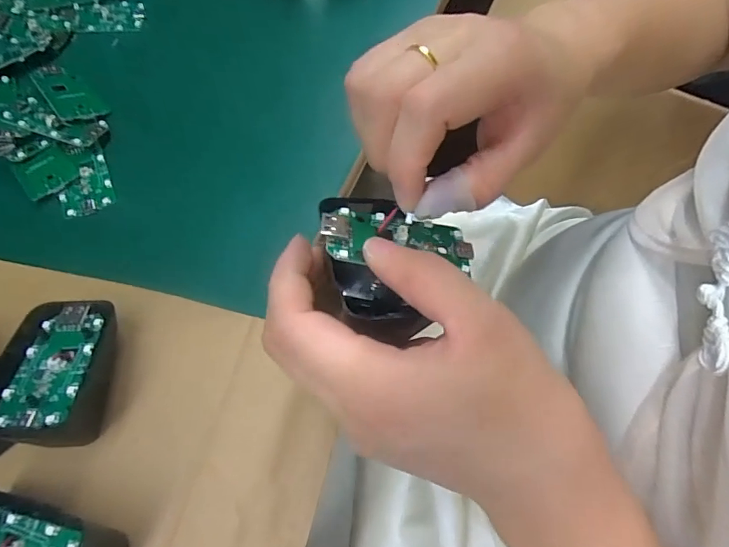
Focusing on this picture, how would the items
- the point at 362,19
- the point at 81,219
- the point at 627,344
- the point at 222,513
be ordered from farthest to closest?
the point at 362,19
the point at 81,219
the point at 627,344
the point at 222,513

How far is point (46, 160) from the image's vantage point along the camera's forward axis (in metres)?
0.298

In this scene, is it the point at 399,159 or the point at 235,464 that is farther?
the point at 235,464

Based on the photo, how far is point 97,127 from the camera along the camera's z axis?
31.2 cm

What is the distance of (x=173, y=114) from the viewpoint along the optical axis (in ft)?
1.073

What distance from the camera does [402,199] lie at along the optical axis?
18.4 cm

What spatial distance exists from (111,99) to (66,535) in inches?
10.90

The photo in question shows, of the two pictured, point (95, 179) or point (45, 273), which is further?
point (95, 179)

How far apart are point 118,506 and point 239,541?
58mm

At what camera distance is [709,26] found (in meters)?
0.264

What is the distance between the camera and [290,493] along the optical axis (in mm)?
215

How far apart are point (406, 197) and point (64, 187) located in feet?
0.769

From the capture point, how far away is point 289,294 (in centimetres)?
15.9

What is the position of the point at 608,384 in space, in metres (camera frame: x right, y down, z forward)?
(0.136, 0.062, 0.258)

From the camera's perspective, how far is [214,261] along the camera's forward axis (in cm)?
27.1

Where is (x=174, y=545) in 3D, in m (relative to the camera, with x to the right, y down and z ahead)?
(-0.085, 0.122, 0.207)

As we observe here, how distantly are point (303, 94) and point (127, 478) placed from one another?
261mm

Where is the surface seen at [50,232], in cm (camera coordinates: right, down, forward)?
(-19.0, -2.5, 27.9)

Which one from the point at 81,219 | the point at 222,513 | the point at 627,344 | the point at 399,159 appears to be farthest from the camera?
the point at 81,219

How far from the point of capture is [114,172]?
0.300 m

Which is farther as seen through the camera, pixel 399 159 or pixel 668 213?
pixel 668 213

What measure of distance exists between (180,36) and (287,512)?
347mm

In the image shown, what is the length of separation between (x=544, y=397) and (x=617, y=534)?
0.053 meters
